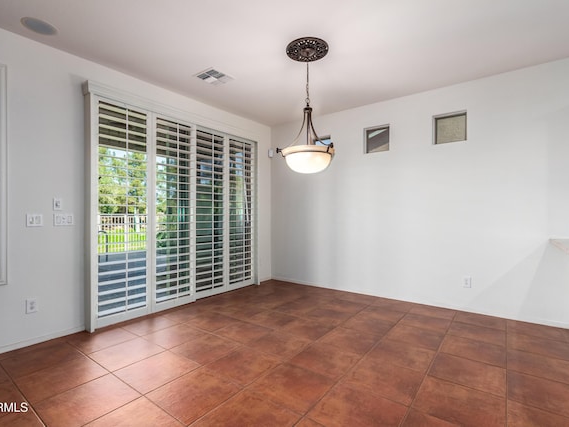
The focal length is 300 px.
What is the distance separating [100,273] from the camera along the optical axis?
298cm

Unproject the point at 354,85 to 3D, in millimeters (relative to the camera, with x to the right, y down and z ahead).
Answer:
(830, -1524, 3651)

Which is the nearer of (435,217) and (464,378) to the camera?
(464,378)

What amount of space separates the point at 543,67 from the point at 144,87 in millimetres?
4293

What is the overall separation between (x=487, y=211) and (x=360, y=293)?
1897 millimetres

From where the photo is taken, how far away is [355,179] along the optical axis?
14.6 feet

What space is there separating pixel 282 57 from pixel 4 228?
2.86 m

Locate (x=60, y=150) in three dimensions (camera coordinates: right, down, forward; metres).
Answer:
(-2.11, -0.59, 2.80)

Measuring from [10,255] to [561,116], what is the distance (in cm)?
529

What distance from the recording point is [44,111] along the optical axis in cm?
270

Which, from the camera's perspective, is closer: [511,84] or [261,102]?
[511,84]

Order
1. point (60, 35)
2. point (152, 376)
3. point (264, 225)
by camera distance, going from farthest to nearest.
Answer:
point (264, 225), point (60, 35), point (152, 376)

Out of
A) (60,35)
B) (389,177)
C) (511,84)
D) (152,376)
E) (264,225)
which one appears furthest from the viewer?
(264,225)

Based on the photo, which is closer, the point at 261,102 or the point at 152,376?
the point at 152,376

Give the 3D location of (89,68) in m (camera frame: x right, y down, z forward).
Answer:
(-1.96, -1.45, 2.99)

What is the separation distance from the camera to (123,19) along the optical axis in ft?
7.74

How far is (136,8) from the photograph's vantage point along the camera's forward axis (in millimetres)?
2235

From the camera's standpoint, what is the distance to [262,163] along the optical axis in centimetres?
519

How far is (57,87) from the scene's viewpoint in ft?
9.13

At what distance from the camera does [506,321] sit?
332cm

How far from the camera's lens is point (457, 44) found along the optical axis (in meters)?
2.78

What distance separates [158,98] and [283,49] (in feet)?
5.64

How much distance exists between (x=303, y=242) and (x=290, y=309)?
1.47m
